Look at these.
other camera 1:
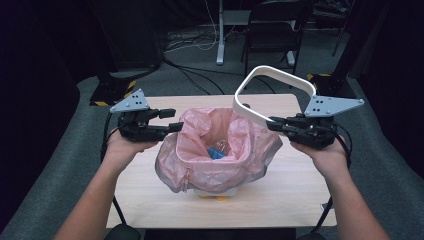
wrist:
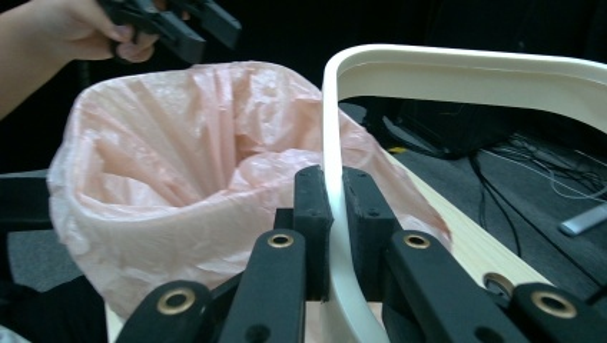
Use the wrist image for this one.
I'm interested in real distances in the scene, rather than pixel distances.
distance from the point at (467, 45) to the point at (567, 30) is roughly 55 cm
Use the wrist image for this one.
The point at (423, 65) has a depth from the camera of 19 cm.
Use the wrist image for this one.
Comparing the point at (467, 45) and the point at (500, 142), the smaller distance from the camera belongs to the point at (467, 45).
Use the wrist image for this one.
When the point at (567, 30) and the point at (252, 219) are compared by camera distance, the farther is the point at (567, 30).
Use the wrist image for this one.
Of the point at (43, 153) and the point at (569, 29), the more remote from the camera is the point at (569, 29).
